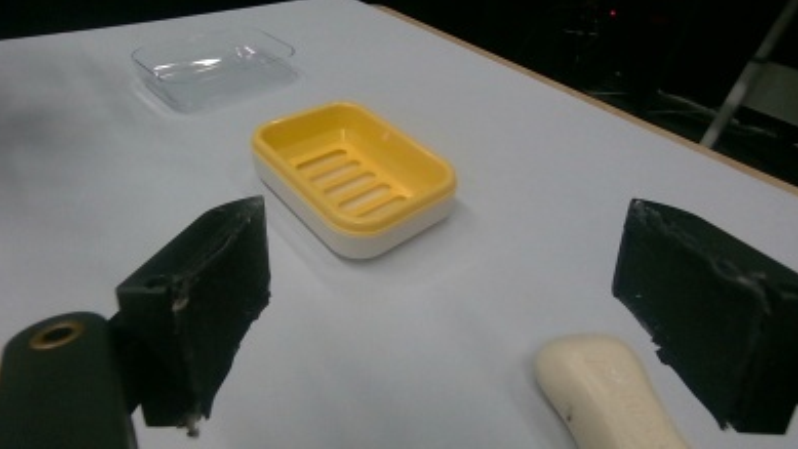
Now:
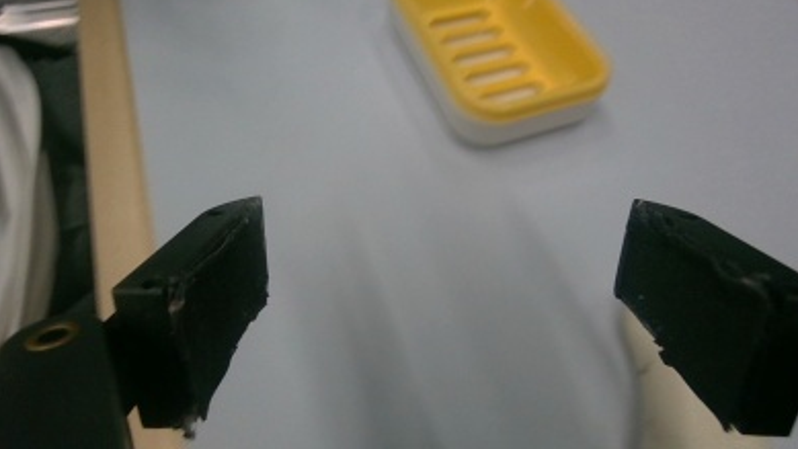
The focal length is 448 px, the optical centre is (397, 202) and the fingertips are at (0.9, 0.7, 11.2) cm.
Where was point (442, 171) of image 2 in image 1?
[338, 291]
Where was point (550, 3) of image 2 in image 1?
[394, 130]
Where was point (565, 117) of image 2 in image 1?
[433, 217]
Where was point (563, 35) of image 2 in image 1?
[410, 153]
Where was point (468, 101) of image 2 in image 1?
[346, 221]
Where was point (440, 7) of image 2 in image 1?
[300, 153]
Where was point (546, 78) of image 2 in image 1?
[407, 190]
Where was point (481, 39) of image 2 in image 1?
[344, 172]
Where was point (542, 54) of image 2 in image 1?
[399, 173]
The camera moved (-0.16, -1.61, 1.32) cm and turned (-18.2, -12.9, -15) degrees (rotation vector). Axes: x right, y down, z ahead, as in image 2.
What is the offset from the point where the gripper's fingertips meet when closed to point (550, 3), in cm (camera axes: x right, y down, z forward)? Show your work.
Same point in image 1: (394, 130)
Lens distortion: small, but there's too little parallax to triangulate reliably
Estimated depth ≈ 27.1 cm
Right of the camera ≈ 9.4 cm
Down from the camera ≈ -12.2 cm
From the fingertips = (right, down, depth) - fingertips = (9.4, -12.2, 27.1) - (0.9, 0.7, 11.2) = (8.5, -12.9, 15.9) cm
Between the fingers? no
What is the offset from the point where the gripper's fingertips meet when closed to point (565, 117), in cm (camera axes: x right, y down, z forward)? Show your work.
Same point in image 1: (433, 217)
Lens distortion: small
Without the rotation = (433, 217) rotated by (18.2, 12.9, 15) degrees = (555, 94)
Parallax in y = 94 - 117 = -23 px
Pixels from centre = 94 - 202 = -108 px
Depth = (focal length × move down - pixels from centre × move ahead) / parallax = (448 × (-1.61) - (-108) × 1.32) / (-23) = (-721.28 - (-142.56)) / (-23) = -578.72 / (-23) = 25.2 cm
Right of the camera = (x - centre x) × depth / focal length = (565 - 397) × 25.2 / 448 = 9.4 cm
Down from the camera = (y - centre y) × depth / focal length = (117 - 202) × 25.2 / 448 = -4.8 cm
From the fingertips = (right, down, depth) - fingertips = (9.4, -4.8, 25.2) - (0.9, 0.7, 11.2) = (8.5, -5.5, 14.0) cm
Between the fingers? no
